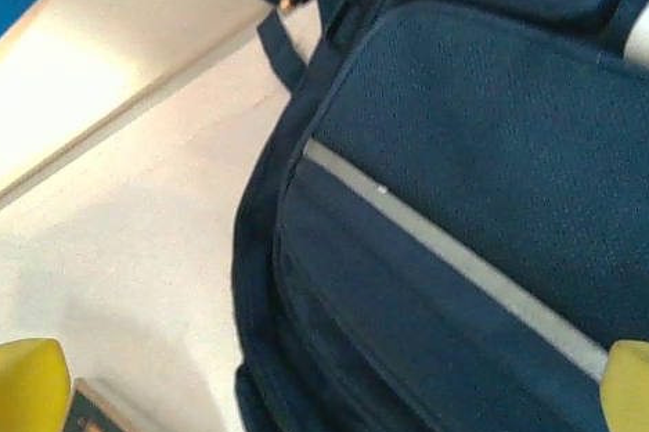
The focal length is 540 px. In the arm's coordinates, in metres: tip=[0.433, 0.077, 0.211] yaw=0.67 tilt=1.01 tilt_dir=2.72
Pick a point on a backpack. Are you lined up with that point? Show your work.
Backpack: at (514, 175)
Going straight down, the gripper lands at: (553, 385)
Offset right in the picture ≈ -0.005 m
Offset up in the picture ≈ 0.082 m
Picture right, in the arm's axes = (cos(yaw), sin(yaw)) = (cos(0.67), sin(0.67)) = (0.784, 0.621)
Picture up, in the arm's axes = (-sin(yaw), cos(yaw)) = (-0.621, 0.784)
Move = offset right × picture right + offset up × picture up = -0.005 × (0.784, 0.621) + 0.082 × (-0.621, 0.784) = (-0.055, 0.061) m
Target = tip + move = (0.433, 0.077) + (-0.055, 0.061) = (0.378, 0.138) m
Distance to move = √((-0.055)² + 0.061²) = 0.082 m
Lined up (within 0.02 m)? 0.082 ≥ 0.02, so no
